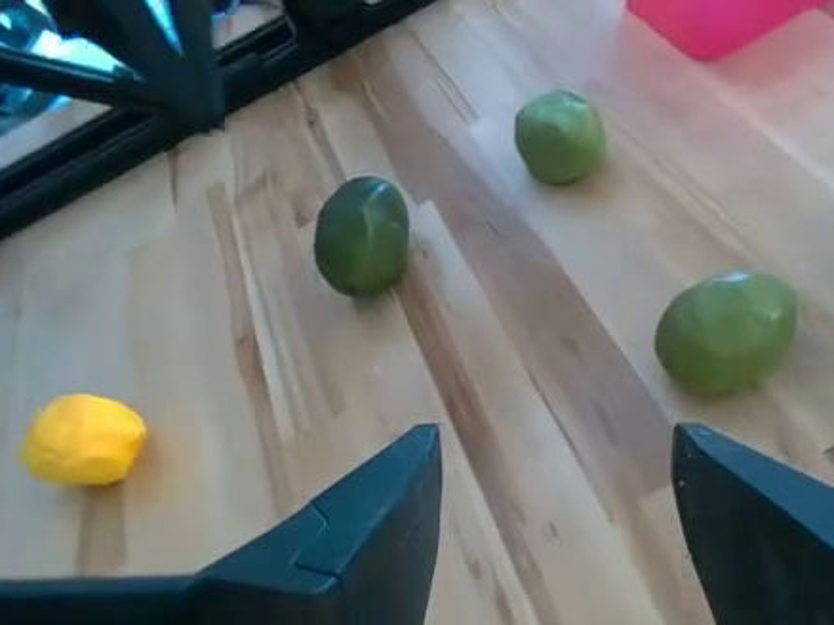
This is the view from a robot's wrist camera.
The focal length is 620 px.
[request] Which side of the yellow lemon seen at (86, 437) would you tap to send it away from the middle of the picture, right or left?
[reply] right
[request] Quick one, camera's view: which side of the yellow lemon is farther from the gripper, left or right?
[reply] left
